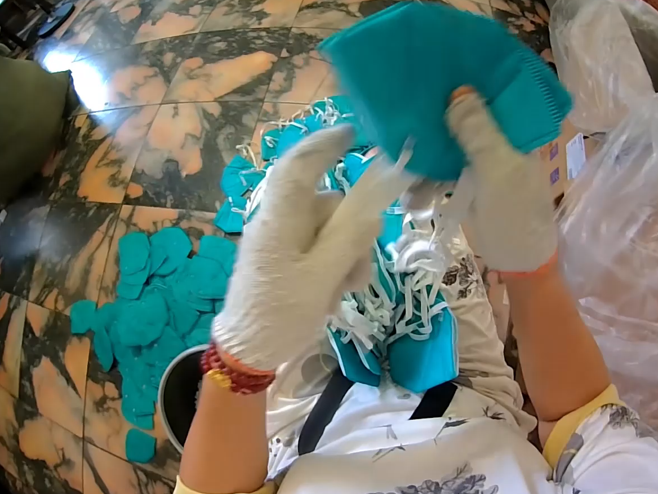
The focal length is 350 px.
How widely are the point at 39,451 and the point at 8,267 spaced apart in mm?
763

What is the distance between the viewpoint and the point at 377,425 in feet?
1.100

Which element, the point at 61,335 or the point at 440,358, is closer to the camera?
the point at 440,358

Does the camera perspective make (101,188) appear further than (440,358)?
Yes

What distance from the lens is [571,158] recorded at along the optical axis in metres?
0.695

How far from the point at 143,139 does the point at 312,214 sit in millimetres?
1095

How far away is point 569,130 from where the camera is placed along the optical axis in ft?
2.479

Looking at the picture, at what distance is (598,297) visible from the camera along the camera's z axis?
1.305ft

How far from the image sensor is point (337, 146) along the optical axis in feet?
0.665

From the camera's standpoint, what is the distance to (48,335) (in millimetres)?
889

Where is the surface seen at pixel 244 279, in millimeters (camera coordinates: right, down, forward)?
(-49, 19, 198)

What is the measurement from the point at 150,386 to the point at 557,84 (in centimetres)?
100.0

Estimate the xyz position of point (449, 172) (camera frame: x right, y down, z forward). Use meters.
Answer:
(0.080, -0.051, 0.217)

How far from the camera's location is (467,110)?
177mm

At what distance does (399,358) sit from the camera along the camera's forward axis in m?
0.399

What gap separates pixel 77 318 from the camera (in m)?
0.870

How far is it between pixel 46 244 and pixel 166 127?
643 millimetres

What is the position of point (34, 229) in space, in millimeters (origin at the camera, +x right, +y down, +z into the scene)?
(-1130, -115, 982)

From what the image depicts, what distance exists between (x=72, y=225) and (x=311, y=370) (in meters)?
1.073

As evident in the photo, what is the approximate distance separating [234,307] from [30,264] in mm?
1333
